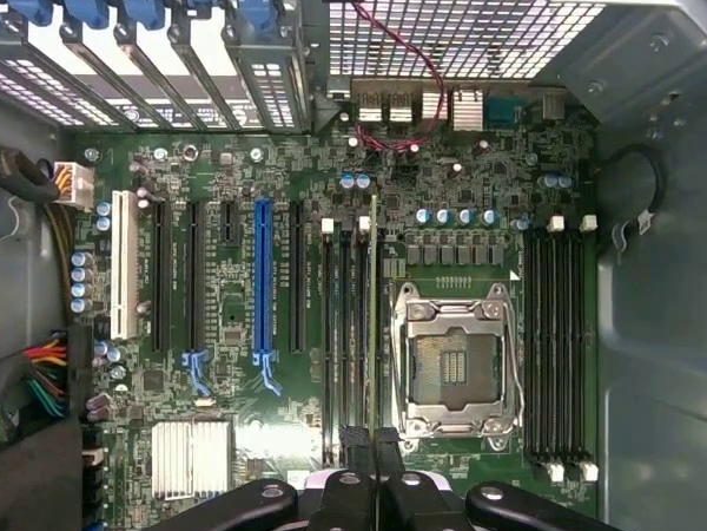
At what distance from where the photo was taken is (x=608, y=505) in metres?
0.28

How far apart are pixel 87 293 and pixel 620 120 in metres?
0.31

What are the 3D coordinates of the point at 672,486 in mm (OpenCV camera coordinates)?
(157, 109, 228)

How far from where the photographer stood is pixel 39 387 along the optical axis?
0.774 ft

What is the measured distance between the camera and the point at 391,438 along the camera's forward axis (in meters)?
0.13

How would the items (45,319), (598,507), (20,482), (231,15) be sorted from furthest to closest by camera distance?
(598,507)
(45,319)
(20,482)
(231,15)

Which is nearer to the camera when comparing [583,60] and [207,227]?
[583,60]

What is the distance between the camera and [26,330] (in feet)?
0.80

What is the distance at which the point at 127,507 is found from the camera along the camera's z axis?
0.900 feet

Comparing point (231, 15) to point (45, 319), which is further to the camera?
point (45, 319)

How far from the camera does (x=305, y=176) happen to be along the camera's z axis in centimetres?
28.4

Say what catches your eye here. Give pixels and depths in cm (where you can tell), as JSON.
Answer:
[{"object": "silver processor socket", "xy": [455, 364], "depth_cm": 28.3}, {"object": "ram", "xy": [372, 299]}]

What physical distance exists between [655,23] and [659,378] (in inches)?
6.63

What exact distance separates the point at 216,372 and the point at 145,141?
0.482 feet

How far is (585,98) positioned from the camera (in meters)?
0.24

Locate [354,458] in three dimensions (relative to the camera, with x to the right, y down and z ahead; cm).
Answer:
(0.0, 4.9, 11.7)

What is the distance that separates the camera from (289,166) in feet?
0.93

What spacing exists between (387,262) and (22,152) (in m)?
0.21
